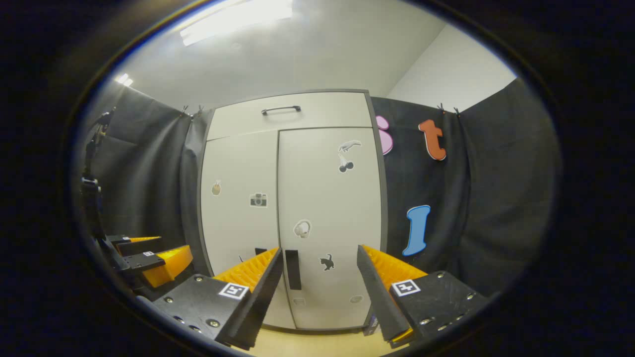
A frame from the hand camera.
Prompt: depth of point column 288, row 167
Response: I'd say 37.9 cm.

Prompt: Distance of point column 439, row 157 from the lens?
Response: About 65.8 cm from the camera.

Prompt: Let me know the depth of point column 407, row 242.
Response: I'd say 65.0 cm.

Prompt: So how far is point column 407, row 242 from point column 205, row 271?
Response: roughly 106.3 cm

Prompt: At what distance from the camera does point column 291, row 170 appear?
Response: Roughly 37.8 cm.

